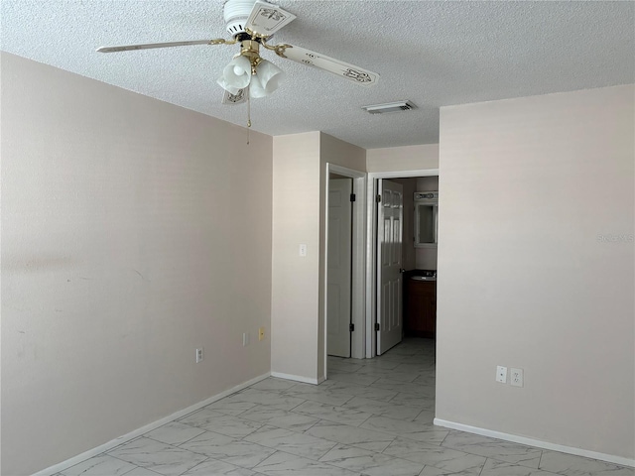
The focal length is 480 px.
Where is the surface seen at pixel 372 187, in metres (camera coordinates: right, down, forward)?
(0.62, -0.56, 5.33)

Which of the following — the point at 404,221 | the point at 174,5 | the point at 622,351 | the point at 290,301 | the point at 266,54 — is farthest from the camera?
the point at 404,221

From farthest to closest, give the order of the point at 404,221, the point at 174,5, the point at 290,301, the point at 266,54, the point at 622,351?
the point at 404,221
the point at 290,301
the point at 622,351
the point at 266,54
the point at 174,5

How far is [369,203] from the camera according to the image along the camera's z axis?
5332mm

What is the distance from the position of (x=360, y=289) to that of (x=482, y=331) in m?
2.08

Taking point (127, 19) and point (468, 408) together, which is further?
point (468, 408)

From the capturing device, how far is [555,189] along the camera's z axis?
10.4 feet

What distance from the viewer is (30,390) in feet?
8.70

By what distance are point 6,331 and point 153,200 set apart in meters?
1.25

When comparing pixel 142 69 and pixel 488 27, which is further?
pixel 142 69

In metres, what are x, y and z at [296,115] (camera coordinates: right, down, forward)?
(-0.17, -0.99, 3.84)

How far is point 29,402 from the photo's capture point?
2.65 metres

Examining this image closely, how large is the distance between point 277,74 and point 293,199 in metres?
2.67

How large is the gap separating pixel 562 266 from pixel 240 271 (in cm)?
257

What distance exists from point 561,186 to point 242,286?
8.78ft

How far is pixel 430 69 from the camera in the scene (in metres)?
2.74

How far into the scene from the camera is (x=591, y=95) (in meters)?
3.06

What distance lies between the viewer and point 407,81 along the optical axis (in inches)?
116

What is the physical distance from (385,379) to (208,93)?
3.07 metres

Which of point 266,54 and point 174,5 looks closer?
point 174,5

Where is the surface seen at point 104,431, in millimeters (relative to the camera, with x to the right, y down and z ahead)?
(-1368, 1246, 3066)

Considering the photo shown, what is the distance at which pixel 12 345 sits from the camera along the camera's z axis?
257cm

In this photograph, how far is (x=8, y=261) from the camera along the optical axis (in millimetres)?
2549
